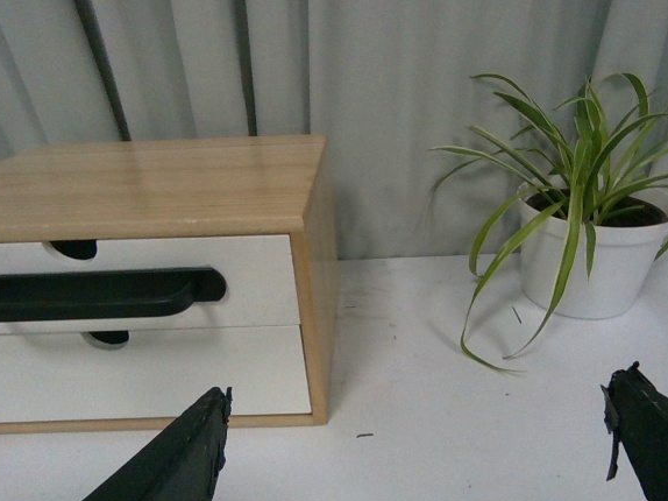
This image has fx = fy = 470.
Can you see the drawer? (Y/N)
Y.
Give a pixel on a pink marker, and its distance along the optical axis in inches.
There isn't a pink marker in this view.
